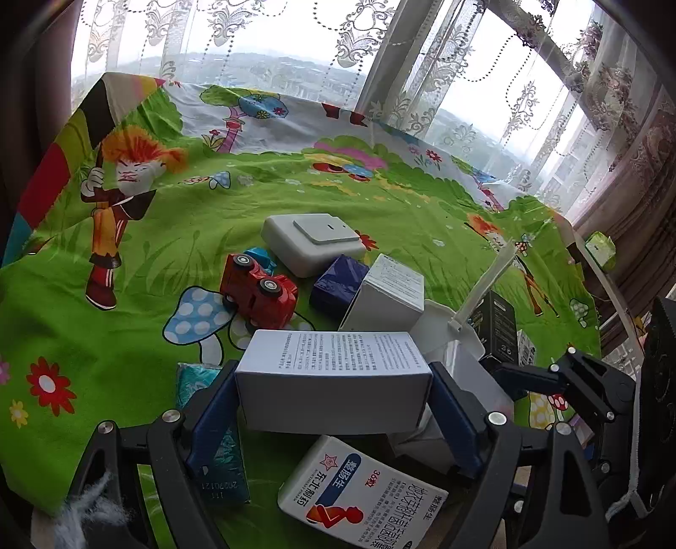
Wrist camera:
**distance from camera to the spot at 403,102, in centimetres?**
Maybe 46.2 centimetres.

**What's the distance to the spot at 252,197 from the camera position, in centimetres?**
Roughly 26.2 centimetres.

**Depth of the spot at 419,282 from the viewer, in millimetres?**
176 millimetres, roughly.

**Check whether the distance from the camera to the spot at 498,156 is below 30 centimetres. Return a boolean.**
False

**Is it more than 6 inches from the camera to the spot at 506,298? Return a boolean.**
True

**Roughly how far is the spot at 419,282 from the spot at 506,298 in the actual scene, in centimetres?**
Around 21.7 centimetres, point to point.

